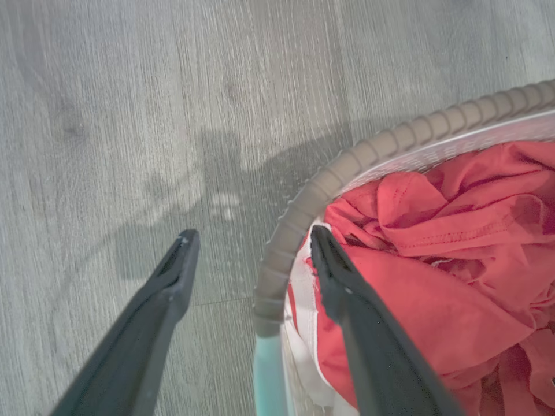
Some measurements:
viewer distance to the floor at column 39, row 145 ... 23.4 centimeters
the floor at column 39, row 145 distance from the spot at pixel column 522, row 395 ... 42.8 centimeters
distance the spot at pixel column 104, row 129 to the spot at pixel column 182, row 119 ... 6.9 centimeters
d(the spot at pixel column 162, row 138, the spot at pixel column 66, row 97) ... 9.3 centimeters
